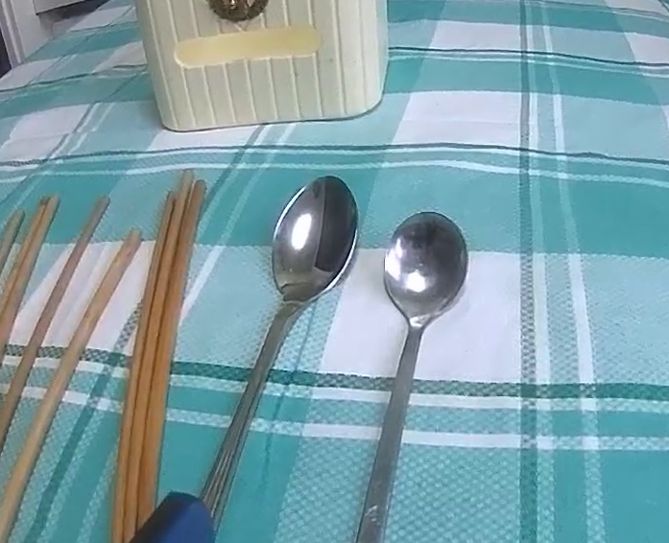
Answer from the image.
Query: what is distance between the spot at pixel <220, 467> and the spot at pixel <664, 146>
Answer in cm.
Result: 31.1
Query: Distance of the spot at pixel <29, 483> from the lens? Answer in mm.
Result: 199
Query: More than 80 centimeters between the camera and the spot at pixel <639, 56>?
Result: no
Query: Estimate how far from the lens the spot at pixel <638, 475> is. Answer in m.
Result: 0.168
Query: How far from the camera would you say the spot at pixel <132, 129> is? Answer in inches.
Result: 16.4
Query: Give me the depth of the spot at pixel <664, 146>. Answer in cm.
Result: 32.0
